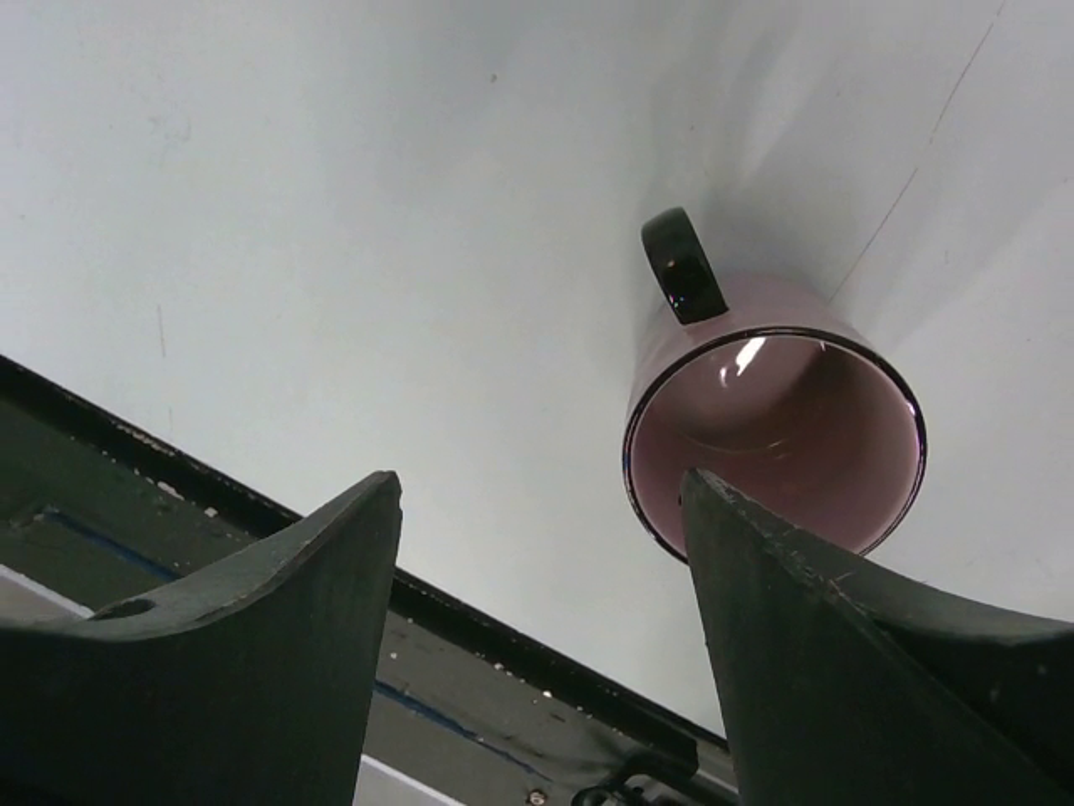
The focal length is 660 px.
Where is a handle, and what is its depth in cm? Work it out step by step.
Position in the image: (677, 259)
Endpoints: (659, 215), (703, 319)
Size in pixels = √((703 − 659)² + (319 − 215)²) = 113 px
True size ≈ 3.4 cm
Distance from the camera = focal length × true size / size in pixels = 660 × 3.4 / 113 = 19.9 cm
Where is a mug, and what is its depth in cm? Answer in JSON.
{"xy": [762, 393], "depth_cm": 27.2}
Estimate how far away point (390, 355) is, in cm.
29.8
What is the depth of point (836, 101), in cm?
22.9
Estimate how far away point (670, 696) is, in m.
0.358
